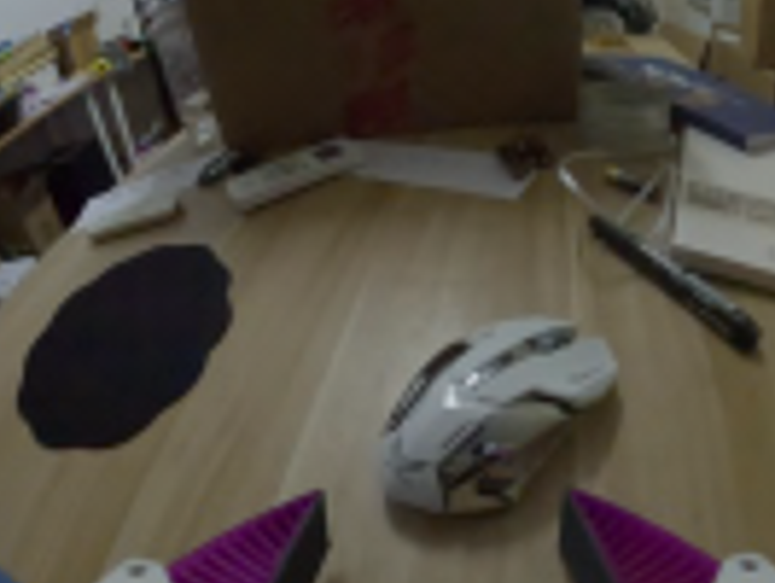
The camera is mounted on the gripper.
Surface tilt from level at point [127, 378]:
0 deg
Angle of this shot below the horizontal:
38 deg
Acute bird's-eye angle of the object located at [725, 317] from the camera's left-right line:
66 deg
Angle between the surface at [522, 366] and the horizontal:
13 deg
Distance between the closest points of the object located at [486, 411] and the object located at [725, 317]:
3.1 inches
